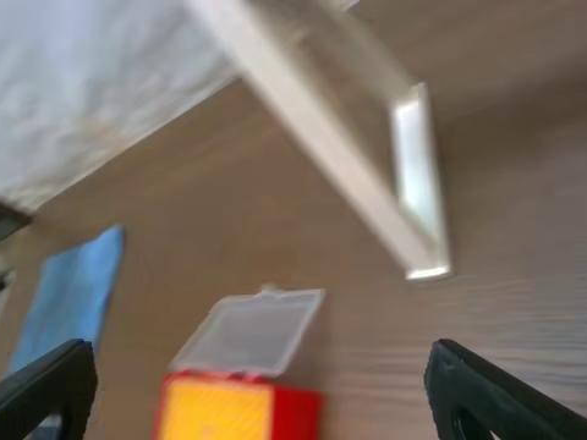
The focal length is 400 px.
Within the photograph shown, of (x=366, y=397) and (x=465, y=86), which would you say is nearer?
(x=366, y=397)

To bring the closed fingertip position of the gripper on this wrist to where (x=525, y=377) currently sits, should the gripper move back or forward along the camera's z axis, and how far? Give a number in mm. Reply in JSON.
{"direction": "forward", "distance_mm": 138}

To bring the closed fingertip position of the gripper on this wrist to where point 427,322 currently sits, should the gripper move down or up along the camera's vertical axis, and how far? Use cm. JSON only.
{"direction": "down", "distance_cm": 3.9}

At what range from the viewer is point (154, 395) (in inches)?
16.61

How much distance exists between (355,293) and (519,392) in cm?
25.1

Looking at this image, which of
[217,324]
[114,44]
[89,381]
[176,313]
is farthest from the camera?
[114,44]

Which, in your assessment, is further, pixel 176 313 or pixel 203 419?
pixel 176 313

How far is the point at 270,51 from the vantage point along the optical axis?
0.170 m

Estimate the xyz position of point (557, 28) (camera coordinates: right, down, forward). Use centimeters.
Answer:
(19.0, -13.9, 30.7)

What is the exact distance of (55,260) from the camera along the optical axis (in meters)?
0.738

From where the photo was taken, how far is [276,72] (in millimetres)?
177

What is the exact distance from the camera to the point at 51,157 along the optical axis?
76.4 cm

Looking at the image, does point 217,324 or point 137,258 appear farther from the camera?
point 137,258

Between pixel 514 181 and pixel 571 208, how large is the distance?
3.8 centimetres

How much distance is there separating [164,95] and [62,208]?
416 millimetres

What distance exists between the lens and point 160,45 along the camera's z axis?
527mm

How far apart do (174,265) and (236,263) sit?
114 mm

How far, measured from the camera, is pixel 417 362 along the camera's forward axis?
0.901ft

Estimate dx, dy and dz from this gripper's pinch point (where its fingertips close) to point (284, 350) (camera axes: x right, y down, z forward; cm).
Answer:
(0.1, 6.4, 19.4)

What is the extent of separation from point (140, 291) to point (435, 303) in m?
0.385

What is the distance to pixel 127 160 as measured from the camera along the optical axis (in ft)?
2.319

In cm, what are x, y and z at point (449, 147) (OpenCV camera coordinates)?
(12.0, -5.7, 32.2)

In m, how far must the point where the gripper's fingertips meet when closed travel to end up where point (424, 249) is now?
0.192

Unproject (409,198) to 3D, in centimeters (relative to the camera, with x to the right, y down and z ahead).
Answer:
(8.6, -1.6, 30.9)

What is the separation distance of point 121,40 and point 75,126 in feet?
0.766

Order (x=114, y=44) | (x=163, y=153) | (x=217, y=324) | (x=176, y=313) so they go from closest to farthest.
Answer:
(x=217, y=324) < (x=176, y=313) < (x=114, y=44) < (x=163, y=153)

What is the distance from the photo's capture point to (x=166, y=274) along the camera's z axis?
495 mm
